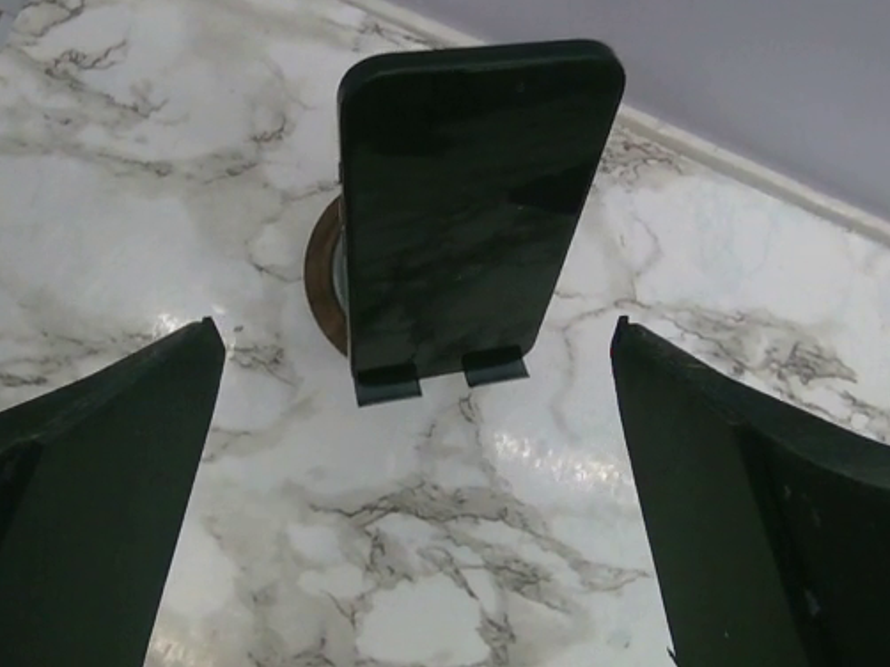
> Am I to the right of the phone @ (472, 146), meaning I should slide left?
nope
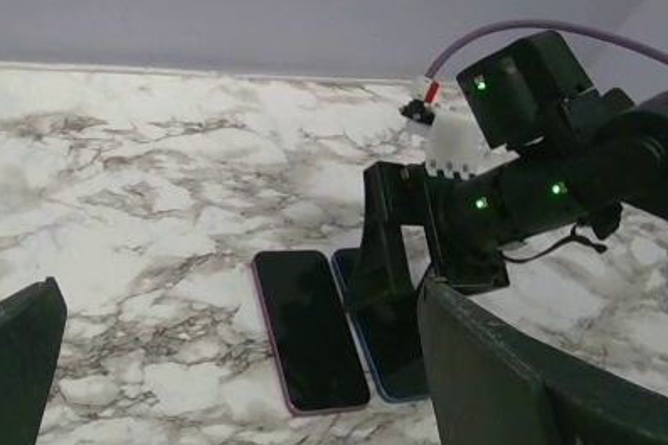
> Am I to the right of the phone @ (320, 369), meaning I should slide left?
nope
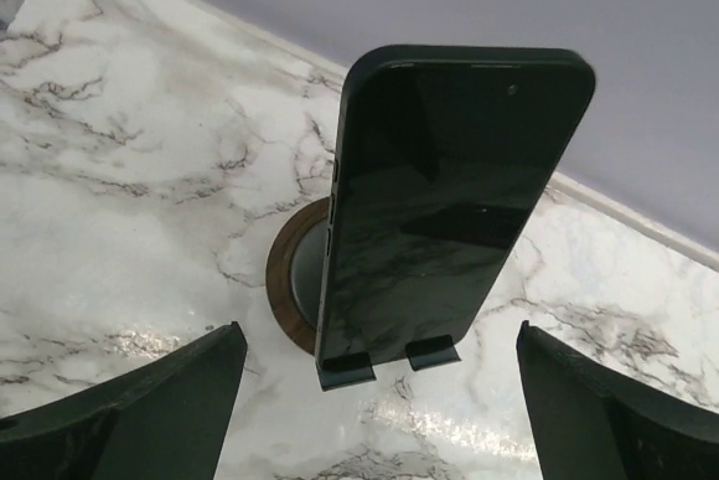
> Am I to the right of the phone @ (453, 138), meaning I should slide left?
nope
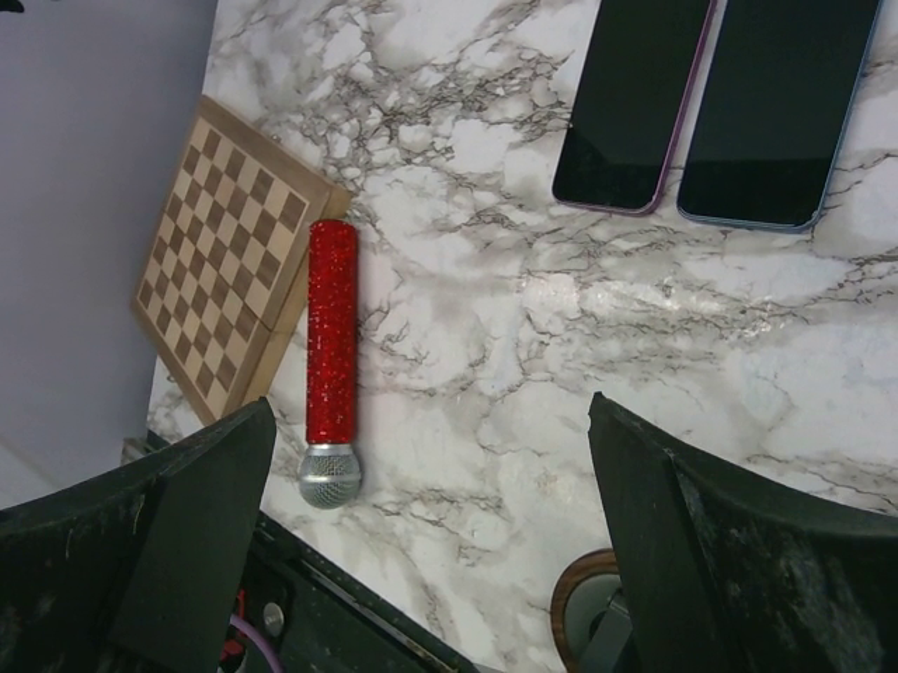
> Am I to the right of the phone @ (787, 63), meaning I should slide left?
nope
